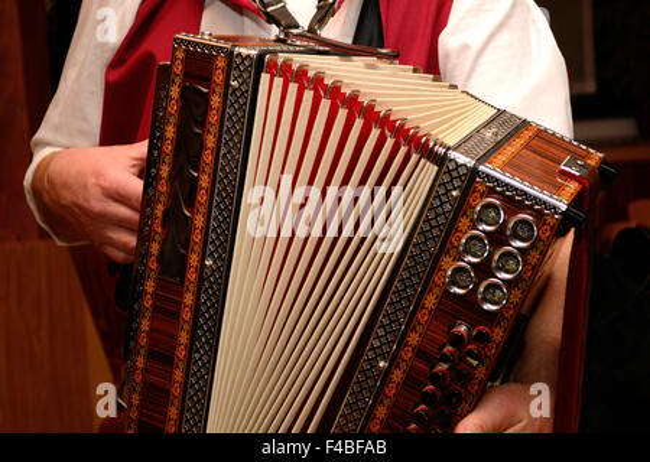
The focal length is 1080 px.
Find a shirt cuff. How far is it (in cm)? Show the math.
Location: (33, 199)
Opposite edges: (33, 156), (58, 244)
Apparent size = √((58 − 33)² + (244 − 156)²) = 91 px
True size ≈ 8.5 cm
Distance = focal length × true size / apparent size = 1080 × 8.5 / 91 = 100.9 cm
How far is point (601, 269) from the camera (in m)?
1.187
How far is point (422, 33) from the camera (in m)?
0.927
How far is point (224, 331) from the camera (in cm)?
77.9
